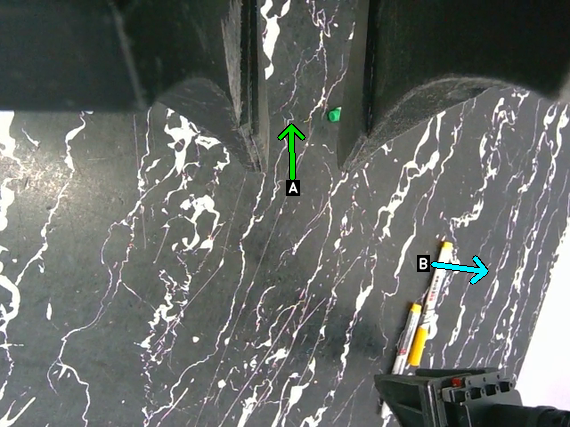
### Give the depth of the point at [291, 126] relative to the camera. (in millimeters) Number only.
307

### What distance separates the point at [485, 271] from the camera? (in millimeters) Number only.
490

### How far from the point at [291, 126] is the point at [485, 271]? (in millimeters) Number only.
342

